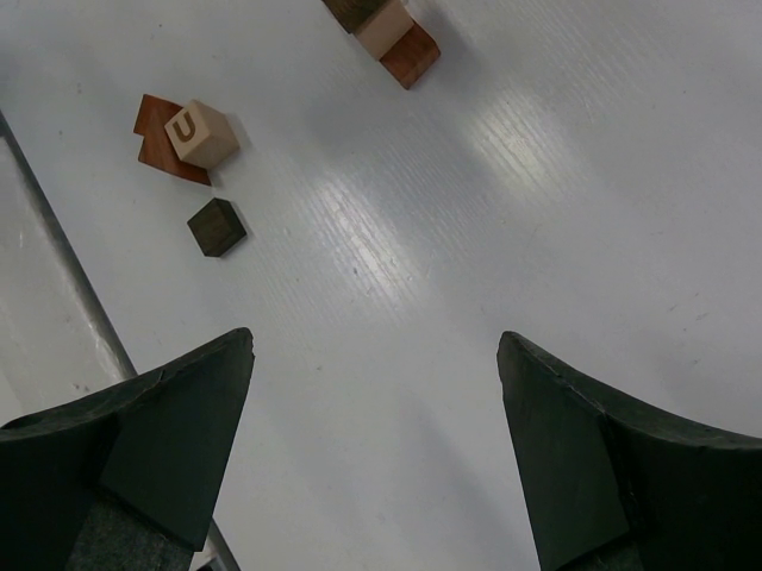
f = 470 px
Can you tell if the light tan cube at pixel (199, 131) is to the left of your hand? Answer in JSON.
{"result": true}
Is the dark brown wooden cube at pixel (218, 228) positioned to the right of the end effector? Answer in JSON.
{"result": false}
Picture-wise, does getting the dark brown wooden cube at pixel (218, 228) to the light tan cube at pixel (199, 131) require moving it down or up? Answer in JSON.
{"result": "up"}
